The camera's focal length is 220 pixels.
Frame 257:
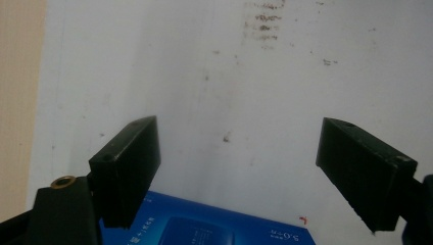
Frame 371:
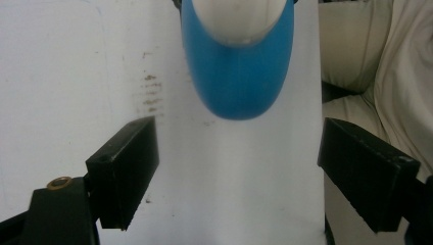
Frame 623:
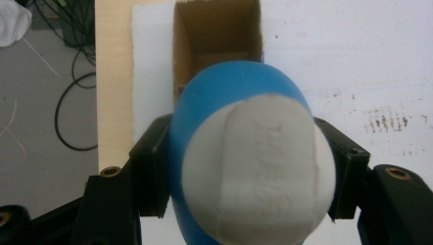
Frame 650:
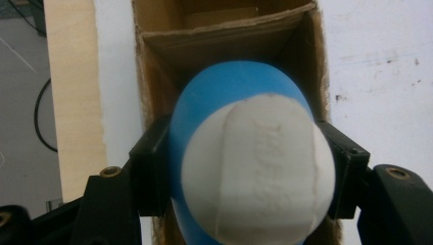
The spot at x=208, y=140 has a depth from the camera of 6.6 cm.
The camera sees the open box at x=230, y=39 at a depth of 13.5 cm.
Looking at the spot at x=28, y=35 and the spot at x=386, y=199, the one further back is the spot at x=28, y=35.
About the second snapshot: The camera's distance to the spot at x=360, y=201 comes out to 7.8 cm.
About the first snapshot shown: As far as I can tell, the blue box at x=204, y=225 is 22.6 cm from the camera.
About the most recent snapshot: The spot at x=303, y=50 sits 13.0 cm from the camera.
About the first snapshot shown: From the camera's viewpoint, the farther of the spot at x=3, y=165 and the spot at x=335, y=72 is the spot at x=3, y=165.
